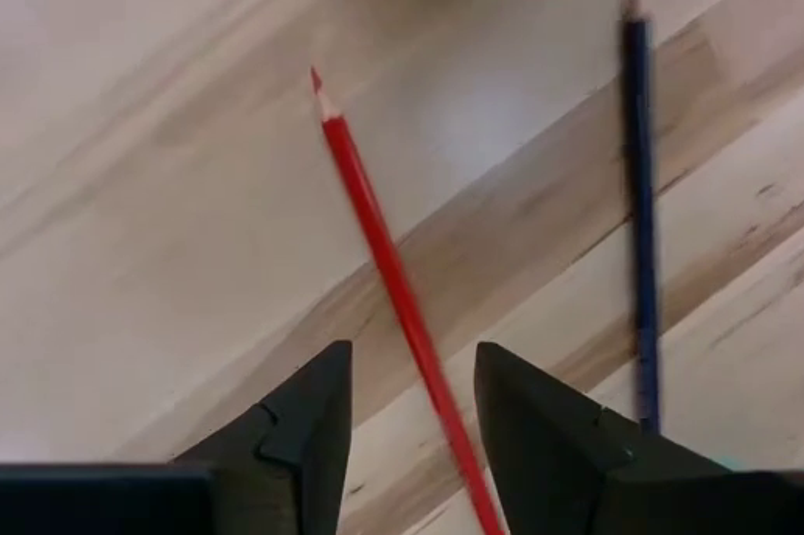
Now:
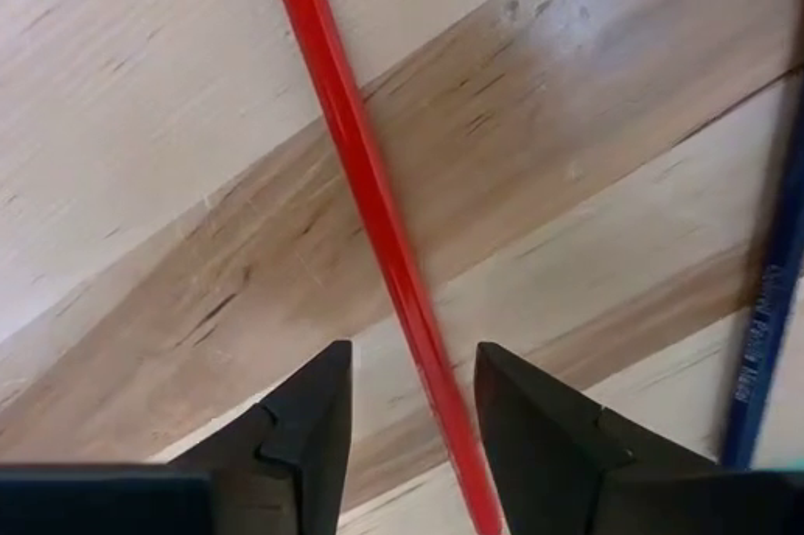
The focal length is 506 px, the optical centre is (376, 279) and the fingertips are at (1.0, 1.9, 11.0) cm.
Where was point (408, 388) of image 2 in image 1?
[431, 433]
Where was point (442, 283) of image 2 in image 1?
[446, 359]
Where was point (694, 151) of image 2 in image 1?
[585, 264]
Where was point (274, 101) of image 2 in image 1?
[342, 252]
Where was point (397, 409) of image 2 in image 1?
[425, 450]
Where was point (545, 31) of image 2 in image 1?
[491, 206]
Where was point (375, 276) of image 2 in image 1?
[405, 355]
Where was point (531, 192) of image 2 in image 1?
[495, 296]
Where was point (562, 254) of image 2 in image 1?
[518, 333]
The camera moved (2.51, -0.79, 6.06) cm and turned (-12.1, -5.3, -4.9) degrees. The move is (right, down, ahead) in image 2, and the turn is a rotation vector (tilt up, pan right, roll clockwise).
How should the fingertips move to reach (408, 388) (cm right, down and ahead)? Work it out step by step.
Match in image 1: (431, 433)
Lens distortion: small
With the camera's turn undone = (431, 433) rotated by (12.1, 5.3, 4.9) degrees = (467, 329)
Parallax in x = 467 - 408 = 59 px
Pixels from centre = 467 - 376 = 91 px
Depth = (focal length * move right - pixels from centre * move ahead) / parallax = (506 * 2.51 - 91 * 6.06) / 59 = (1270.06 - 551.46) / 59 = 718.6 / 59 = 12.2 cm
Right of the camera = (x - centre x) * depth / focal length = (408 - 376) * 12.2 / 506 = 0.8 cm
Down from the camera = (y - centre y) * depth / focal length = (388 - 279) * 12.2 / 506 = 2.6 cm
Offset = (right, down, depth) - fingertips = (0.8, 2.6, 12.2) - (1.0, 1.9, 11.0) = (-0.2, 0.7, 1.2) cm
Between the fingers? maybe
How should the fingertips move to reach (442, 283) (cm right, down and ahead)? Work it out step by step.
Match in image 1: (446, 359)
Lens distortion: small
With the camera's turn undone = (446, 359) rotated by (12.1, 5.3, 4.9) degrees = (491, 260)
Parallax in x = 491 - 442 = 49 px
Pixels from centre = 491 - 376 = 115 px
Depth = (focal length * move right - pixels from centre * move ahead) / parallax = (506 * 2.51 - 115 * 6.06) / 49 = (1270.06 - 696.9) / 49 = 573.16 / 49 = 11.7 cm
Right of the camera = (x - centre x) * depth / focal length = (442 - 376) * 11.7 / 506 = 1.5 cm
Down from the camera = (y - centre y) * depth / focal length = (283 - 279) * 11.7 / 506 = 0.1 cm
Offset = (right, down, depth) - fingertips = (1.5, 0.1, 11.7) - (1.0, 1.9, 11.0) = (0.5, -1.8, 0.7) cm
Between the fingers? maybe
